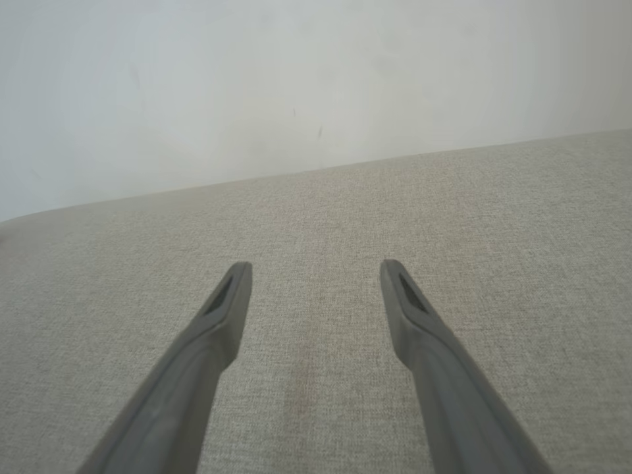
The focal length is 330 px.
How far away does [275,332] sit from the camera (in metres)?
0.171

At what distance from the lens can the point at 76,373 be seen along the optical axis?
0.179 metres

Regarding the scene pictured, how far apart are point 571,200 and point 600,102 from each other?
13.26 inches

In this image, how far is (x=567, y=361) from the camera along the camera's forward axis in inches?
4.93

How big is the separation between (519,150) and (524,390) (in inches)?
10.38

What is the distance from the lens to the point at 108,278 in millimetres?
251

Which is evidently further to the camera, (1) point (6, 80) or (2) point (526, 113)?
(1) point (6, 80)

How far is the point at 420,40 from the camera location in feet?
1.408

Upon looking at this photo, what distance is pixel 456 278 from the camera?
17.6cm

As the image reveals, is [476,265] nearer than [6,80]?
Yes

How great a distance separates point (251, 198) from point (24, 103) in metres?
0.548

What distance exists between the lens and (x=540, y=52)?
0.408 meters

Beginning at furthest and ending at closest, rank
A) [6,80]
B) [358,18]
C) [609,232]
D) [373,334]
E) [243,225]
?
1. [6,80]
2. [358,18]
3. [243,225]
4. [609,232]
5. [373,334]

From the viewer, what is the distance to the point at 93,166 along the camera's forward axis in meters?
0.622

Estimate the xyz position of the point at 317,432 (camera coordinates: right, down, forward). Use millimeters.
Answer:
(1, 81, 126)

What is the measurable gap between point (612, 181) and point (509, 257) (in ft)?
0.422

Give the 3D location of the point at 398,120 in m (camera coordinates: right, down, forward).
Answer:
(0.125, -0.174, 0.485)

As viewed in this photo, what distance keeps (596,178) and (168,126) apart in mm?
577

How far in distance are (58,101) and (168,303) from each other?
0.566 meters

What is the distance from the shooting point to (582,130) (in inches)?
17.38

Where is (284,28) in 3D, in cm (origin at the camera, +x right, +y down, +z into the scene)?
(-4.2, -28.1, 45.0)

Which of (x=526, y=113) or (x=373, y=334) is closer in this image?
(x=373, y=334)

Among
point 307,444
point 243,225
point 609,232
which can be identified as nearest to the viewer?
point 307,444
